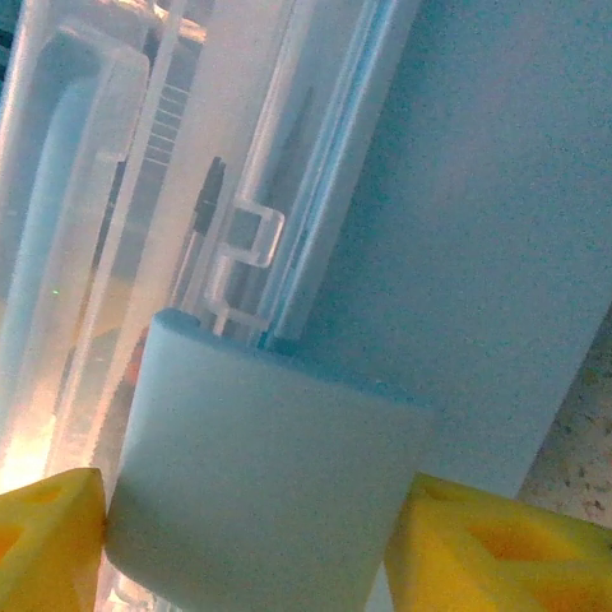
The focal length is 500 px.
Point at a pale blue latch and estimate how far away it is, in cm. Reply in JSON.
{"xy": [272, 472], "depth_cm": 7.7}
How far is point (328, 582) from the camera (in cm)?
7.8
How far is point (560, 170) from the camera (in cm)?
9.1
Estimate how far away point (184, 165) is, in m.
0.097
